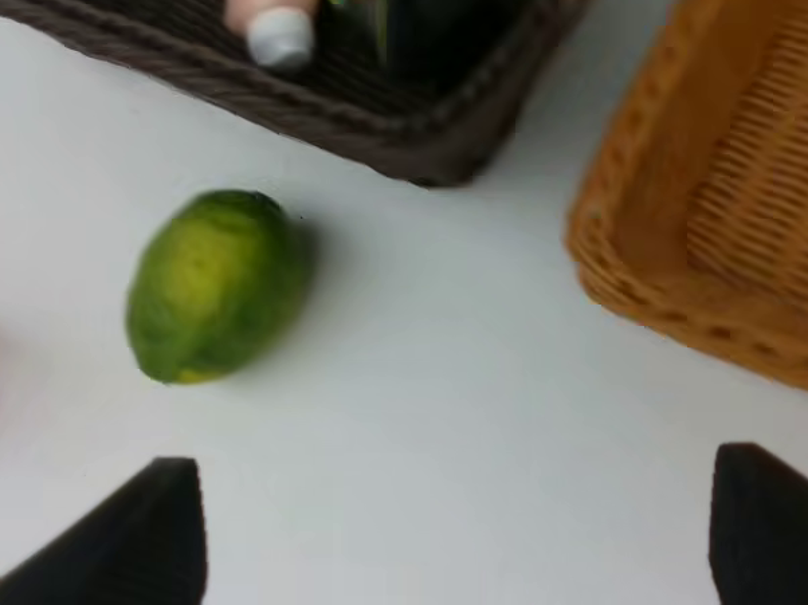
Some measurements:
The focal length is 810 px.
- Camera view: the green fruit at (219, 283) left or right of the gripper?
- Left
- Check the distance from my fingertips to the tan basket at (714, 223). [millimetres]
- 236 mm
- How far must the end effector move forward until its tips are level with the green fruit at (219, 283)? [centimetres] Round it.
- 18 cm
